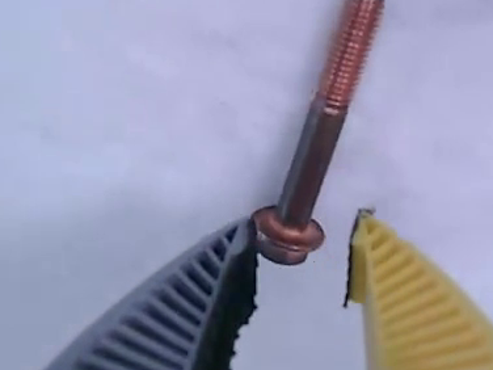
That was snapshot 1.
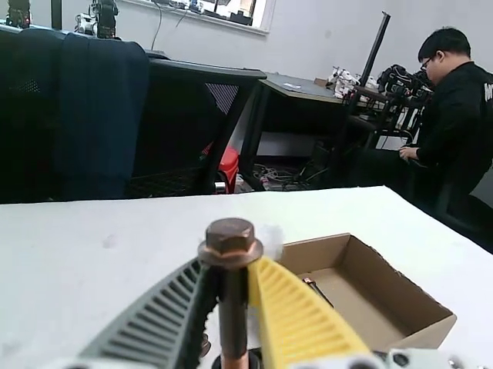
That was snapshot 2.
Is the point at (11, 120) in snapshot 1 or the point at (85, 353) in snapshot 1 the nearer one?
The point at (85, 353) in snapshot 1, I think.

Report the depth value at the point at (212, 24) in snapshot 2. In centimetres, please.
Roughly 241.7 cm.

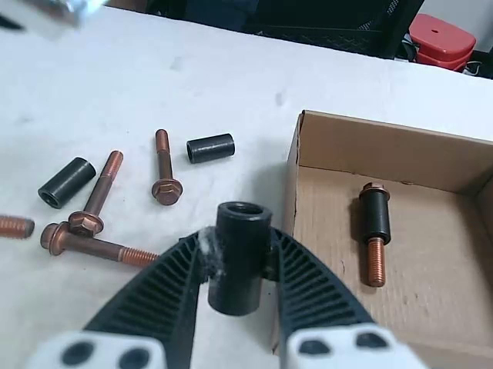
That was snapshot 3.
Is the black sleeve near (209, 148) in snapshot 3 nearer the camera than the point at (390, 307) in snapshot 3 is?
nope

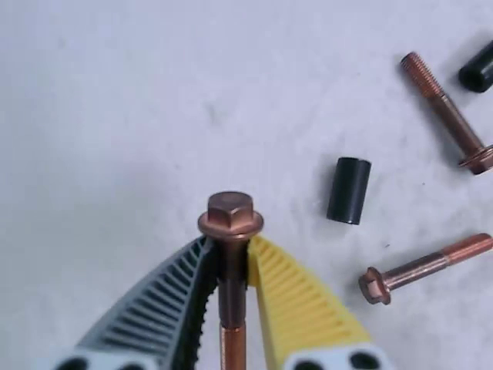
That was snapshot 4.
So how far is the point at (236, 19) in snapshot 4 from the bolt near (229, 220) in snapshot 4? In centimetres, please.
Straight line: 16.7 cm.

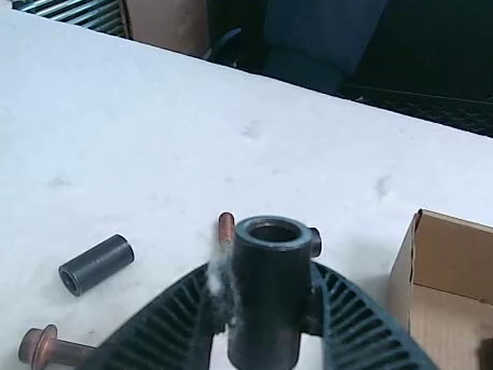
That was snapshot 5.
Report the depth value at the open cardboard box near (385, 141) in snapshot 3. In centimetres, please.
Roughly 25.3 cm.

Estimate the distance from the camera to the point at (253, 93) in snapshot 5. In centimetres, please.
Maybe 46.5 cm.

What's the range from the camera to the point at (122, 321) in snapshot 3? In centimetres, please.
It's about 8.5 cm away.

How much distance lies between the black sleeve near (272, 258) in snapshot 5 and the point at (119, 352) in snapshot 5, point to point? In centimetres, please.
About 3.8 cm.

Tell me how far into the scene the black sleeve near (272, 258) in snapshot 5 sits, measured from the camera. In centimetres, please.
About 11.2 cm from the camera.

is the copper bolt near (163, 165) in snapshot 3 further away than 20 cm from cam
yep

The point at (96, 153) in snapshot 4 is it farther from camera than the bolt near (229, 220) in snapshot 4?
yep

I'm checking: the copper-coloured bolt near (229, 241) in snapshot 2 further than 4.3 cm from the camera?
yep

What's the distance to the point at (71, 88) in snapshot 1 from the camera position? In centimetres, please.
It's about 16.3 cm away.

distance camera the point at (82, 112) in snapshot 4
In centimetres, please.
Depth: 23.2 cm.

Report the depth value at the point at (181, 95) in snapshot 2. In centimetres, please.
Its depth is about 65.8 cm.

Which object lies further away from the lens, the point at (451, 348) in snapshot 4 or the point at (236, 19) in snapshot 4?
I think the point at (236, 19) in snapshot 4.

